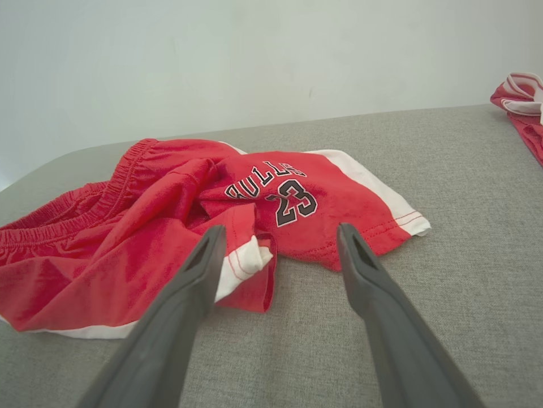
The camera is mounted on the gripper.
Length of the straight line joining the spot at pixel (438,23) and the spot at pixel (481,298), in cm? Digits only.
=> 49.8
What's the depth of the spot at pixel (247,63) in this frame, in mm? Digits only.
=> 576
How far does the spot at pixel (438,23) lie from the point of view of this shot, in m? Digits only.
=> 0.453
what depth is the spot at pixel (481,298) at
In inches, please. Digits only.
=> 5.7
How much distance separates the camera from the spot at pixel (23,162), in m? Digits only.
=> 0.930
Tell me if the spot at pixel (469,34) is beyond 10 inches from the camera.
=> yes
